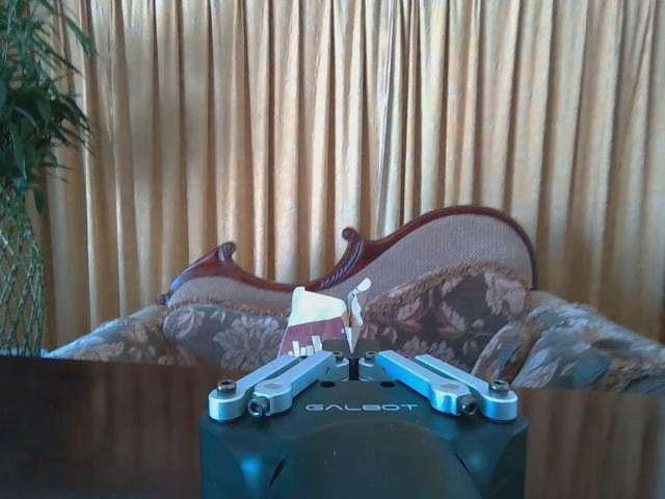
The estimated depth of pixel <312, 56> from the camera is 2266 millimeters.
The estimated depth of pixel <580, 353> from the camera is 972 millimeters.
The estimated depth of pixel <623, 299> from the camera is 2262 millimeters.
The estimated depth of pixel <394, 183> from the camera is 2297 millimeters.
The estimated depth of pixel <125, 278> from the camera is 2496 millimeters.
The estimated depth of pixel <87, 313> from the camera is 2548 millimeters.
